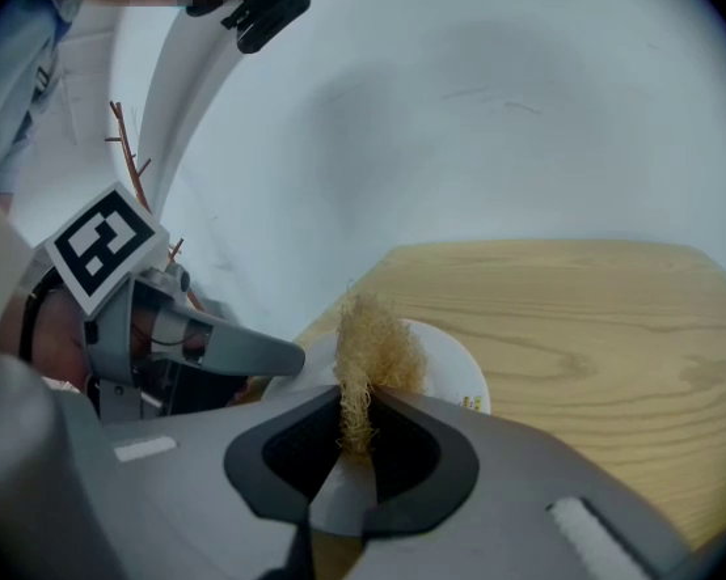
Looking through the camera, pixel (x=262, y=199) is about 45.6 cm away.
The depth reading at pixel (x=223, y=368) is 10.2 cm.
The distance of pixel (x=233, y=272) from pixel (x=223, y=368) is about 81.0 cm.
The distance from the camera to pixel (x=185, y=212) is 74.4 cm.
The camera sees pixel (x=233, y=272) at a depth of 75.4 cm.
